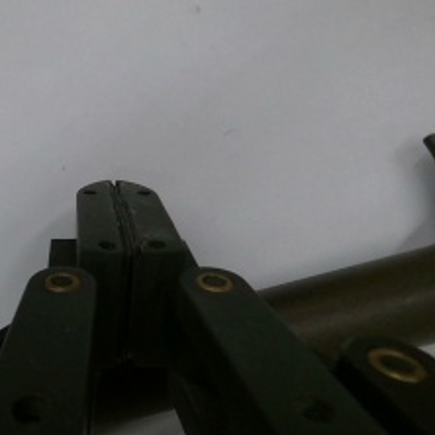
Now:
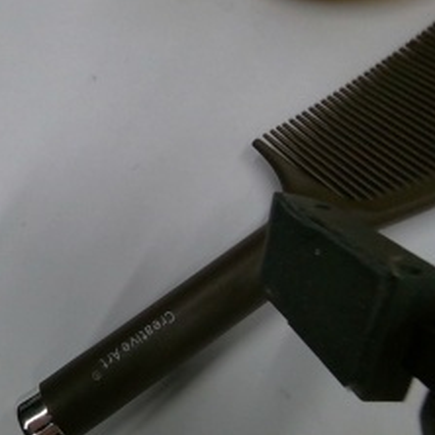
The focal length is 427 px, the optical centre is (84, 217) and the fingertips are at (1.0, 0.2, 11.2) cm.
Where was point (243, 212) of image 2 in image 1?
[381, 222]
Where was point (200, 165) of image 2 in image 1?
[331, 150]
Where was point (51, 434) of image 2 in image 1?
out of view
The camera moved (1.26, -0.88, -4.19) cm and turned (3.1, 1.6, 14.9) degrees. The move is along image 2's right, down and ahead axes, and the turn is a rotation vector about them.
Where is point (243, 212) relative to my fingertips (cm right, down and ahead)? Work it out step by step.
Match in image 1: (381, 222)
Lens distortion: small
Without the rotation = (381, 222) rotated by (-3.1, -1.6, -14.9) degrees = (357, 171)
Parallax in x = 357 - 243 = 114 px
Pixels from centre = 357 - 84 = 273 px
Depth = (focal length * move right - pixels from centre * move ahead) / parallax = (427 * 1.26 - 273 * (-4.19)) / 114 = (538.02 - (-1143.87)) / 114 = 1681.89 / 114 = 14.8 cm
Right of the camera = (x - centre x) * depth / focal length = (243 - 84) * 14.8 / 427 = 5.5 cm
Down from the camera = (y - centre y) * depth / focal length = (212 - 217) * 14.8 / 427 = -0.2 cm
Offset = (right, down, depth) - fingertips = (5.5, -0.2, 14.8) - (1.0, 0.2, 11.2) = (4.5, -0.4, 3.6) cm
Would closing now pinch that exact spot? no
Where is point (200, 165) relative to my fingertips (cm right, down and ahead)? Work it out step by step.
Match in image 1: (331, 150)
Lens distortion: small
Without the rotation = (331, 150) rotated by (-3.1, -1.6, -14.9) degrees = (291, 116)
Parallax in x = 291 - 200 = 91 px
Pixels from centre = 291 - 84 = 207 px
Depth = (focal length * move right - pixels from centre * move ahead) / parallax = (427 * 1.26 - 207 * (-4.19)) / 91 = (538.02 - (-867.33)) / 91 = 1405.35 / 91 = 15.4 cm
Right of the camera = (x - centre x) * depth / focal length = (200 - 84) * 15.4 / 427 = 4.2 cm
Down from the camera = (y - centre y) * depth / focal length = (165 - 217) * 15.4 / 427 = -1.9 cm
Offset = (right, down, depth) - fingertips = (4.2, -1.9, 15.4) - (1.0, 0.2, 11.2) = (3.2, -2.1, 4.2) cm
Would closing now pinch that exact spot? no
